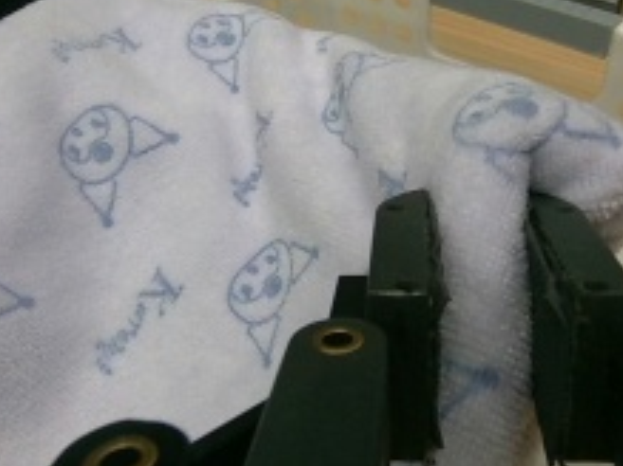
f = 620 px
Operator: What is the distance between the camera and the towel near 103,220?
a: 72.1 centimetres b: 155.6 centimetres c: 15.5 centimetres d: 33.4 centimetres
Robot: c
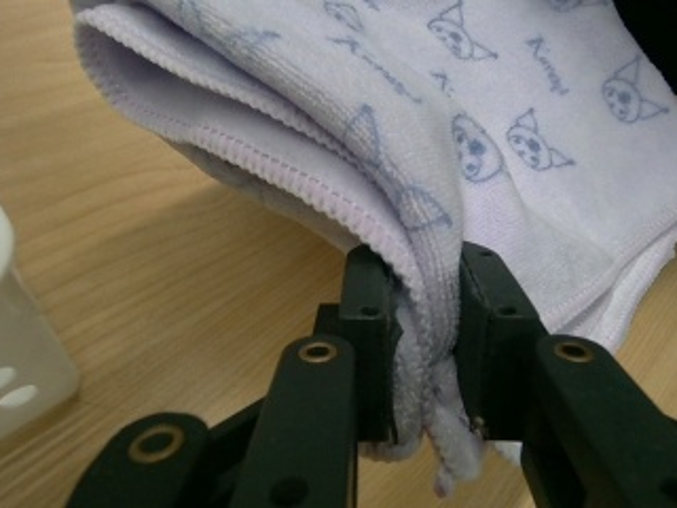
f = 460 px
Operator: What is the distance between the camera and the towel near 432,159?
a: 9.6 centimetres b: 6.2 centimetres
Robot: a
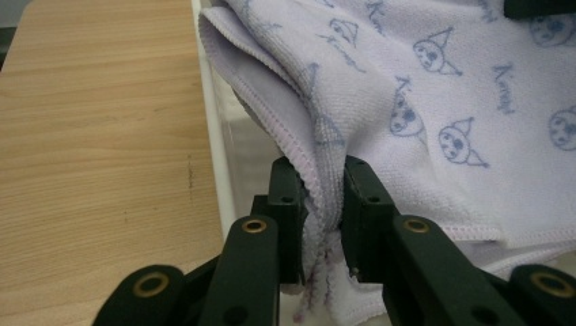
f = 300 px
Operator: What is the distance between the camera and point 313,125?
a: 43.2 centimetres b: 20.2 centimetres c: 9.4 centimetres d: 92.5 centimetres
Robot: c
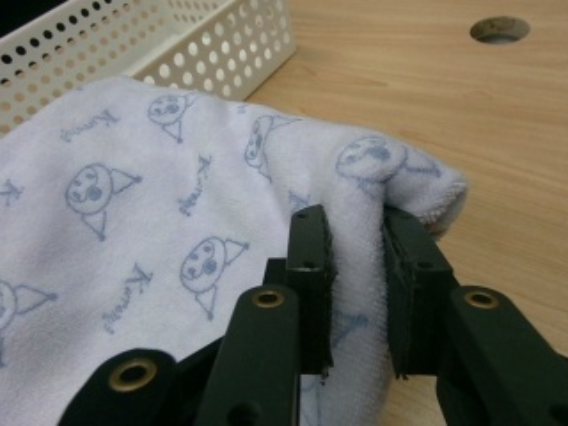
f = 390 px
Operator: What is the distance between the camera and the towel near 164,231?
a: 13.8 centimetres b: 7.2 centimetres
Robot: a
